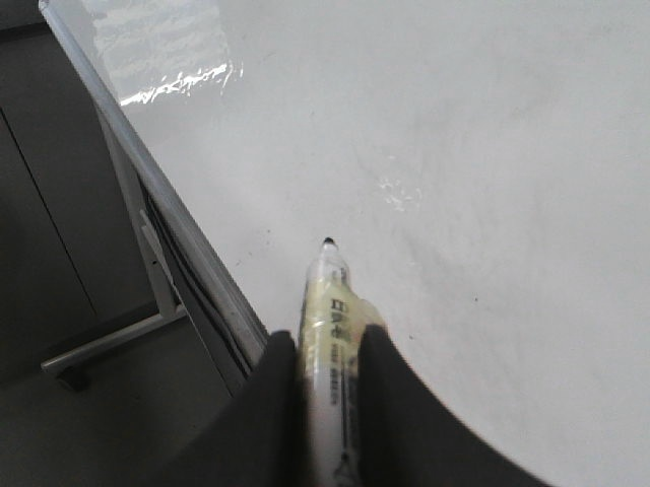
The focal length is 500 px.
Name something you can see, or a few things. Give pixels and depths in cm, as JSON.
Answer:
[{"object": "whiteboard", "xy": [488, 152], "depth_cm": 24.3}, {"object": "marker", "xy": [330, 336], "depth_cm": 10.3}]

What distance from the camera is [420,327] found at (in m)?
0.245

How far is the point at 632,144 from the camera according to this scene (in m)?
0.207

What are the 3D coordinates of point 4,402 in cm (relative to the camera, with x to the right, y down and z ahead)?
(-75.8, 39.6, 116.9)

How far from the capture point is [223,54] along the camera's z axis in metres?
0.383

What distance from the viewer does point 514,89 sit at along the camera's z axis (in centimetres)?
24.2

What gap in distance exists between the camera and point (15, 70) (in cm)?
76.6

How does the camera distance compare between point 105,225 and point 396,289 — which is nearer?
point 396,289

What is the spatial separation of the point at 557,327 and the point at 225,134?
0.254 m

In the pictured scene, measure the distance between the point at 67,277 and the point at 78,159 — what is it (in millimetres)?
306

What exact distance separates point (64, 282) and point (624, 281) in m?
1.107

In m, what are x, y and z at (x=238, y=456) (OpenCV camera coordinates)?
(-0.012, 0.030, 0.068)

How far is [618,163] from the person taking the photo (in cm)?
20.9

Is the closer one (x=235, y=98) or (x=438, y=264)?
(x=438, y=264)

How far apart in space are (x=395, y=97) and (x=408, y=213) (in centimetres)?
7.0

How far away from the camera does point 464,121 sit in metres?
0.254

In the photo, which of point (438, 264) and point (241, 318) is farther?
point (241, 318)

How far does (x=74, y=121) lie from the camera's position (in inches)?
33.14
